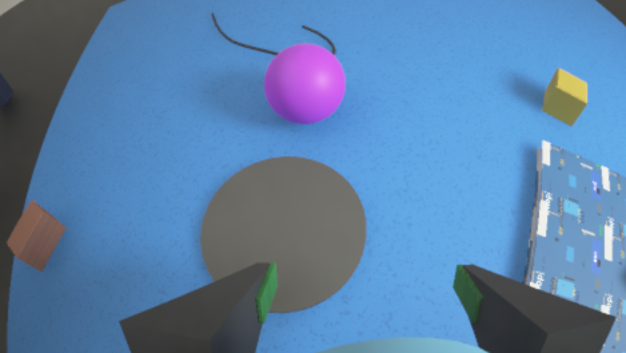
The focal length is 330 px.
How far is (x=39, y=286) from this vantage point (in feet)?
0.598

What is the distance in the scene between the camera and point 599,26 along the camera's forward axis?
0.320 m

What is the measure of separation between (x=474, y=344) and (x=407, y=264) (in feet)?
0.200

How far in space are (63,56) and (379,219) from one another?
2.328 metres

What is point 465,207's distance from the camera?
192 millimetres

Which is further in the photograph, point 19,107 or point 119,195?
point 19,107

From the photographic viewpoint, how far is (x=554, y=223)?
0.167 metres

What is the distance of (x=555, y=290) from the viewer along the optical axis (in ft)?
0.475

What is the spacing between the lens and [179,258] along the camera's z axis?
0.624 ft

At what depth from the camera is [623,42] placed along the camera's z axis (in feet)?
0.984

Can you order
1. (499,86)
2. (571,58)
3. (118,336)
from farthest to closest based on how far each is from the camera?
(571,58), (499,86), (118,336)

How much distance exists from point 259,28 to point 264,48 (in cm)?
4.1

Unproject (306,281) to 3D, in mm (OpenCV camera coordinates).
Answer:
(-4, 57, 173)

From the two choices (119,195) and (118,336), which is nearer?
(118,336)

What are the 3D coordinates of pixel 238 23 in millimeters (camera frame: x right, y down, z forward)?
(-86, -169, 332)

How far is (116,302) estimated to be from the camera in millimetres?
176

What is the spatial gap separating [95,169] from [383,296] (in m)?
0.244
